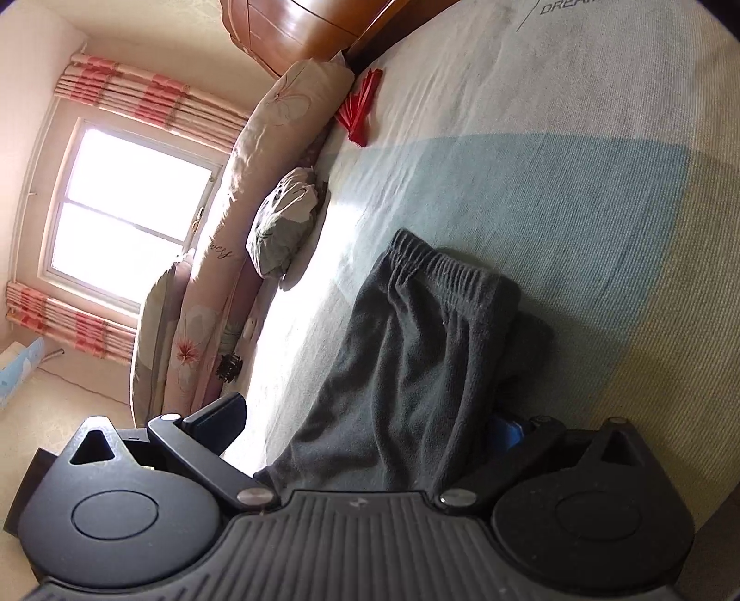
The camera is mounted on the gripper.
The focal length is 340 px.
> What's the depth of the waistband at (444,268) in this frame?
0.152 meters
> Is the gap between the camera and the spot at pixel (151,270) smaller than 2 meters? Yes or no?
No
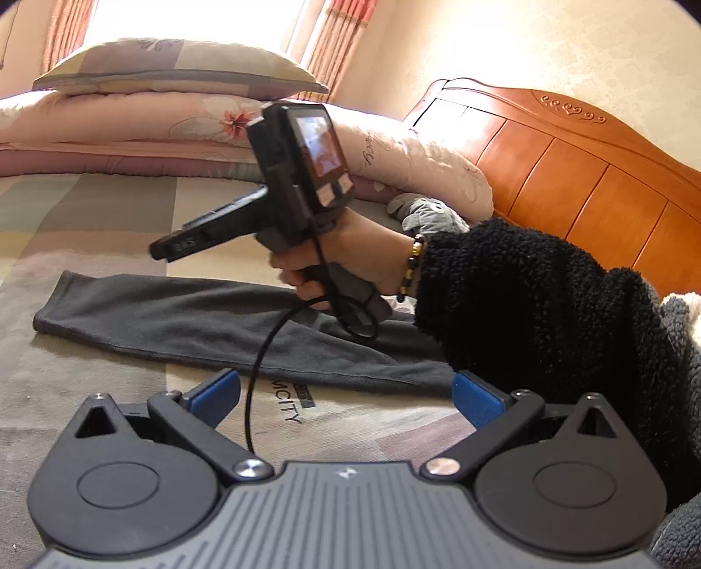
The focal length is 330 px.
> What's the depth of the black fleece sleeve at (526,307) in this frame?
0.194 meters
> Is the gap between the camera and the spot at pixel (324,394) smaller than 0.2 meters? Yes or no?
No
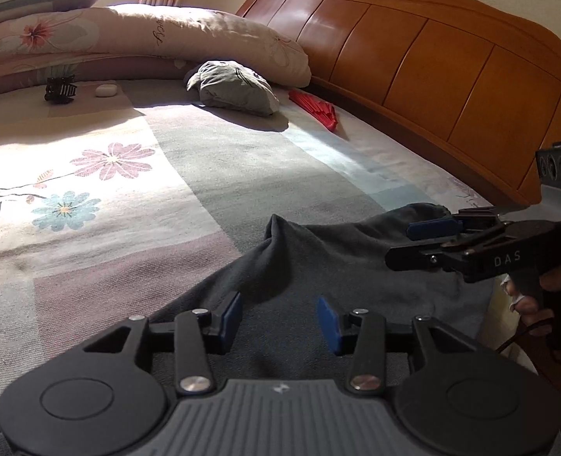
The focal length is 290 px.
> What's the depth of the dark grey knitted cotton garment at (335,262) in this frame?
0.258 meters
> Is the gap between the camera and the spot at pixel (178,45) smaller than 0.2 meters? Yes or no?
No
